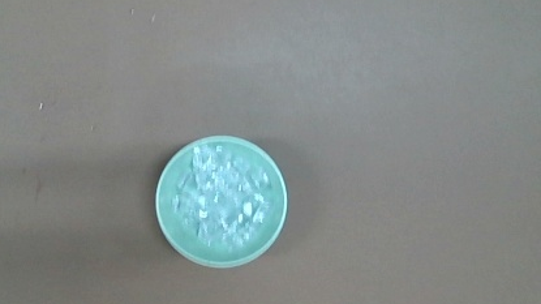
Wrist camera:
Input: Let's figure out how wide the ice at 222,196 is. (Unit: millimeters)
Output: 99
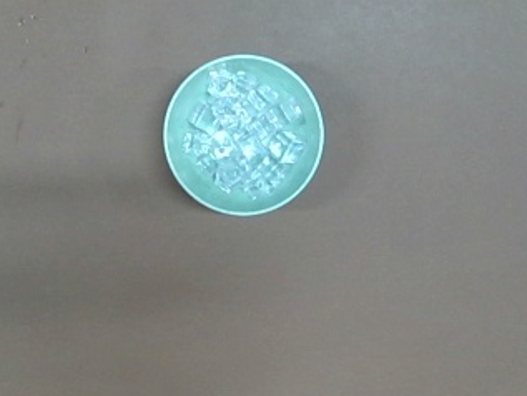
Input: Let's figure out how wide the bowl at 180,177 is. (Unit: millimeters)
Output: 136
